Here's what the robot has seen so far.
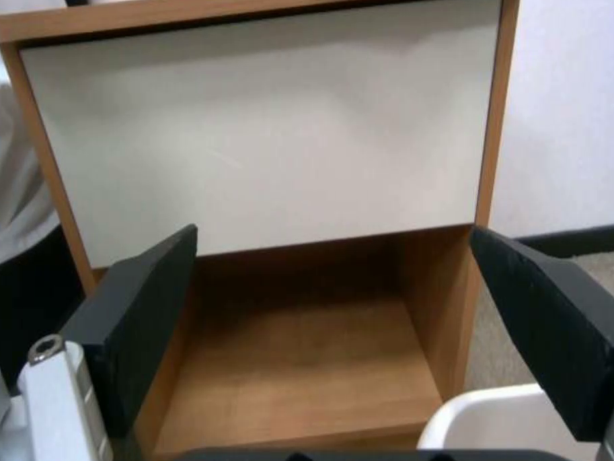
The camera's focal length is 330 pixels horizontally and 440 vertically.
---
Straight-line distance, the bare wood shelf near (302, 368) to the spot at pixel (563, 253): 61.8 centimeters.
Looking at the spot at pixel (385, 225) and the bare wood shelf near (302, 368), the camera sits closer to the spot at pixel (385, 225).
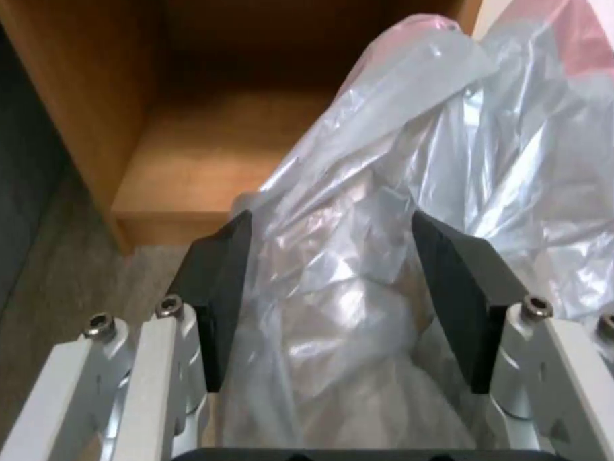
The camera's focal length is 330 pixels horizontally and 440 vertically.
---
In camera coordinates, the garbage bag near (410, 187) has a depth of 13.3 centimeters.
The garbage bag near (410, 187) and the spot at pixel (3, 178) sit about 48.5 centimeters from each other.
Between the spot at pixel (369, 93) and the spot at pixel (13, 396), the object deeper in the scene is the spot at pixel (13, 396).
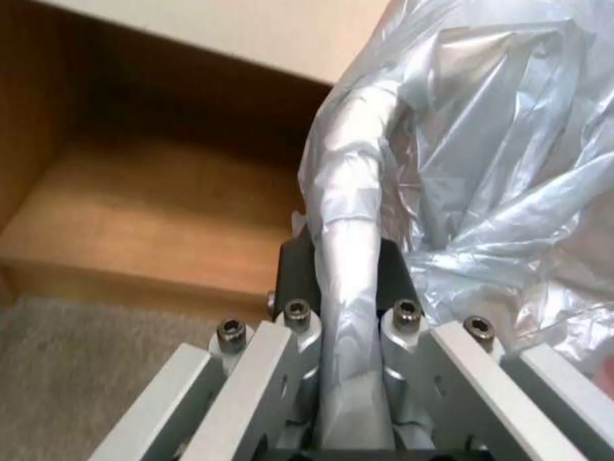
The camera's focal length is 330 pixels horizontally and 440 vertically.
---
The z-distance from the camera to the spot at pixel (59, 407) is 33.4 centimeters.
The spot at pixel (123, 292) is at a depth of 38.2 centimeters.
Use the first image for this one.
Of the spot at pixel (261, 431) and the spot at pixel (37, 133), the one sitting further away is the spot at pixel (261, 431).
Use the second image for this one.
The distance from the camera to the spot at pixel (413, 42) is 14.2 centimeters.
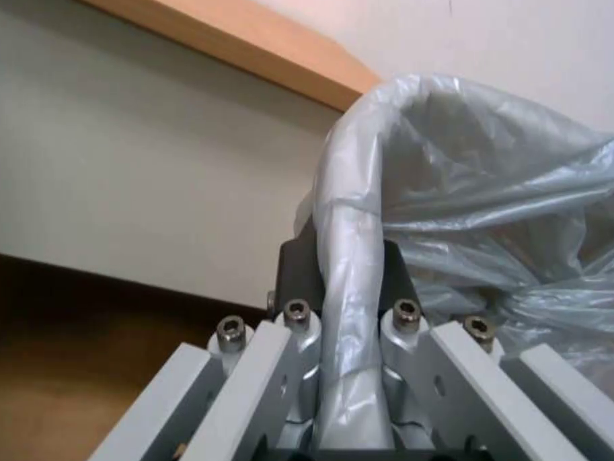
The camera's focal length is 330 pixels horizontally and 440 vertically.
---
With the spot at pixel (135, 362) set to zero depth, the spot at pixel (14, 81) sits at -27.3 centimeters.
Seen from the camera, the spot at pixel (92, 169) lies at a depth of 20.6 centimeters.
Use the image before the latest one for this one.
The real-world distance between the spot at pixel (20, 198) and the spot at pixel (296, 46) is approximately 34.9 centimeters.
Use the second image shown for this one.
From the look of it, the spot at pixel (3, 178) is 38.7 centimeters from the camera.
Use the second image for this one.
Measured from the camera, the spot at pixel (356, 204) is 13.3 centimeters away.
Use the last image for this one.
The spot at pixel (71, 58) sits 17.9 centimeters from the camera.
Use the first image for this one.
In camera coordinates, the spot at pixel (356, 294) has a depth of 57.0 centimeters.
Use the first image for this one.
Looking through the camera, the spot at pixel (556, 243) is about 69.7 centimeters away.
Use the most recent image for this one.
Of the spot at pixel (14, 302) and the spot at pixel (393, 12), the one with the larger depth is the spot at pixel (393, 12).
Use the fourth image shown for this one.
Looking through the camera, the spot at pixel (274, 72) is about 18.8 centimeters away.
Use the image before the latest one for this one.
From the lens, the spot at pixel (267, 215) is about 45.7 centimeters away.
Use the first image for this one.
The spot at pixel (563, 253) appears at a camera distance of 70.6 centimeters.
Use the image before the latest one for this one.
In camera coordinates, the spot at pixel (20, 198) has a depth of 35.8 centimeters.
